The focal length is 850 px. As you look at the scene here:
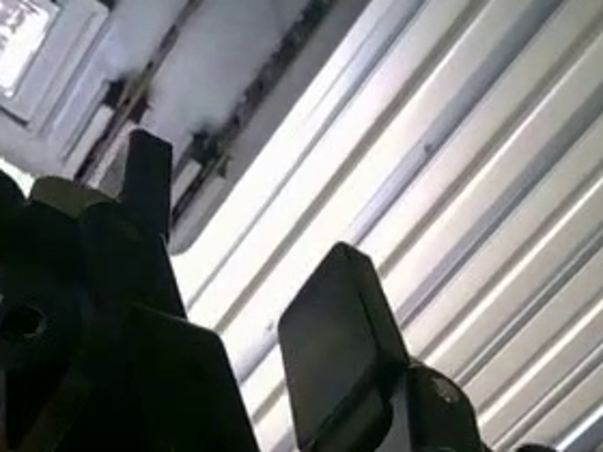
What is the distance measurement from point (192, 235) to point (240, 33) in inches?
3.18

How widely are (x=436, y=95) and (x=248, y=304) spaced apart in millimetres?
112

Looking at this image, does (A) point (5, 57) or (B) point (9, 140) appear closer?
(A) point (5, 57)

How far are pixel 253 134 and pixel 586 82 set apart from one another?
0.122 metres

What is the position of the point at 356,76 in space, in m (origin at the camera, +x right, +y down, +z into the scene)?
(0.019, -0.054, 0.316)

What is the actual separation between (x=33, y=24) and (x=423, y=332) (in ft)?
0.651

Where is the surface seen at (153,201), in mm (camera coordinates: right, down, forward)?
(-23, -4, 128)

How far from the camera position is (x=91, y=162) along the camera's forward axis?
308 mm

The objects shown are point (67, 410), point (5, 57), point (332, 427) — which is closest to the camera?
point (67, 410)

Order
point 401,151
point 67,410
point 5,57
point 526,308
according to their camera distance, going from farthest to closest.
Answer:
point 526,308
point 401,151
point 5,57
point 67,410

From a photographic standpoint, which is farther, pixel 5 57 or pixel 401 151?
pixel 401 151

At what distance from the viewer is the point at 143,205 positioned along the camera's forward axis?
0.126 metres

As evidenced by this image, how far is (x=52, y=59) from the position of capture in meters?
0.290

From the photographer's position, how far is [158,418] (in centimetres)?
7.9

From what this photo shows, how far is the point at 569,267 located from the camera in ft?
1.164

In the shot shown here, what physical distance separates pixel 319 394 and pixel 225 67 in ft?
0.622

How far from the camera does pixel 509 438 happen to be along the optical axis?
389 millimetres

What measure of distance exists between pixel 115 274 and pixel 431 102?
234mm

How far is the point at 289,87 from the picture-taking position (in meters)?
0.308

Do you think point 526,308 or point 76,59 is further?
point 526,308

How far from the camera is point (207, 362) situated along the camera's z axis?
90 mm

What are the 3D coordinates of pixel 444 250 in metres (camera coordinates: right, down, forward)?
(0.056, 0.010, 0.348)

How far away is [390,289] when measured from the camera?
35.5cm
